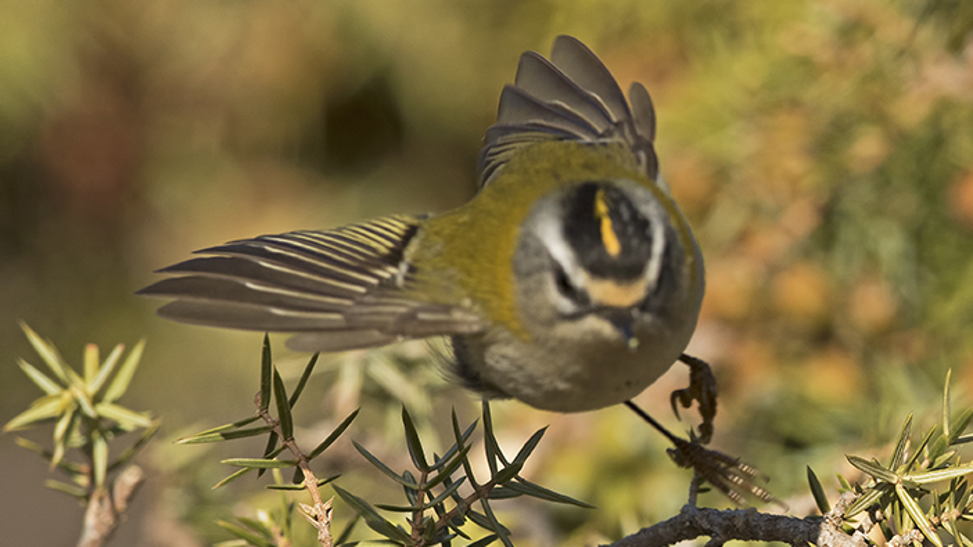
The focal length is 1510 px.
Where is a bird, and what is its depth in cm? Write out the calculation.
Pixel: (501, 259)
Endpoints: (139, 292), (692, 234)
Span in the image = √((692 - 139)² + (292 - 234)²) = 556 px
Real span ≈ 7.1 cm
Distance = focal length · real span / span in the image = 1510 · 7.1 / 556 = 19.3 cm
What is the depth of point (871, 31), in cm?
26.2
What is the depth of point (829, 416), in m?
0.245
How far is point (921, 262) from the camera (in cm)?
26.2
